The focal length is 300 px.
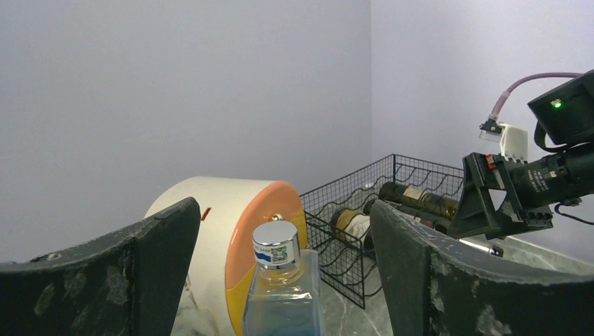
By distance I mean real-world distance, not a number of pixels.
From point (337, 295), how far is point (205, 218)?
309 mm

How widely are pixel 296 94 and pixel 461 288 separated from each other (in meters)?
0.729

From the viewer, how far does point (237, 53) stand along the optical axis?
2.114 feet

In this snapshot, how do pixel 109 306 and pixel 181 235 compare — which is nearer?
pixel 109 306

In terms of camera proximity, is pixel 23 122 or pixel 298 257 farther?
pixel 23 122

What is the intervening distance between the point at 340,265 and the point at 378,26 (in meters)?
0.653

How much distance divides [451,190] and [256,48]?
615 mm

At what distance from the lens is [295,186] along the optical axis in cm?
82.1

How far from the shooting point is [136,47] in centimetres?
53.0

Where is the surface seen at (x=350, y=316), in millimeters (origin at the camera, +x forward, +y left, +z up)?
(517, -93, -253)

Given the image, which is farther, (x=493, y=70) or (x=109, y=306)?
(x=493, y=70)

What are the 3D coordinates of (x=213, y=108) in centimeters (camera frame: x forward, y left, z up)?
(63.8, 17.5, 12.9)

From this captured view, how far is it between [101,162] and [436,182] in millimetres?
777

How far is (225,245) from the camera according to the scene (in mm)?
365

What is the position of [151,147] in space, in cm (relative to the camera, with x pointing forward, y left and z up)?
(57.8, 27.8, 4.3)

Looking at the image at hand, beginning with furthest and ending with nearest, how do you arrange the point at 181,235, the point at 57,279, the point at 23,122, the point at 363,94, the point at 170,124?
the point at 363,94 > the point at 170,124 > the point at 23,122 > the point at 181,235 > the point at 57,279

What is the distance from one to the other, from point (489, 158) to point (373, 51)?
584 millimetres

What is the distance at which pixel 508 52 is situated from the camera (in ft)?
2.064

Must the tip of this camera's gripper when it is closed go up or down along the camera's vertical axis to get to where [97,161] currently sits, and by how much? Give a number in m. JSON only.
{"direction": "up", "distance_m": 0.032}

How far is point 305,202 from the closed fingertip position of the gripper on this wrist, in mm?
703

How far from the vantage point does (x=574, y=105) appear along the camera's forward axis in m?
0.314

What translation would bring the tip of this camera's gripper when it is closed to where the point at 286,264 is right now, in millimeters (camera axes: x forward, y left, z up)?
(54, 0, -46)

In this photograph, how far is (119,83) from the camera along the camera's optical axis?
526mm

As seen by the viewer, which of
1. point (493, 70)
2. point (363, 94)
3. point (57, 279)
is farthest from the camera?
point (363, 94)

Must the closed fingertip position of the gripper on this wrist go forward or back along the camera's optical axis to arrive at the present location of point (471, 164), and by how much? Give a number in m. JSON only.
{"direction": "forward", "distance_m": 0.250}

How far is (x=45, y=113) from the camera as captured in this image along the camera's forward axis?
1.553 feet

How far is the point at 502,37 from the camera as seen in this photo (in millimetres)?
629
